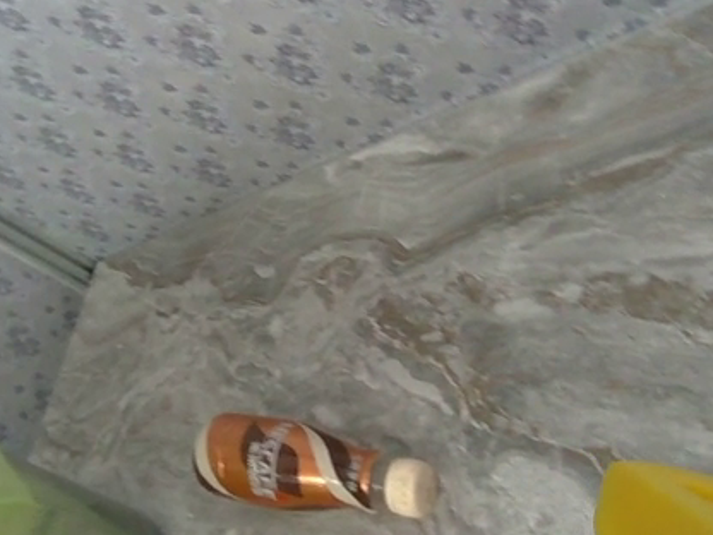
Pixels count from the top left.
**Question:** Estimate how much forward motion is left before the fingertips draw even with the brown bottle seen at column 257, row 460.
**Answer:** roughly 0.263 metres

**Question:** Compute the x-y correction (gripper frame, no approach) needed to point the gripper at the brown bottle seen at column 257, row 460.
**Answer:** left 0.003 metres; down 0.237 metres

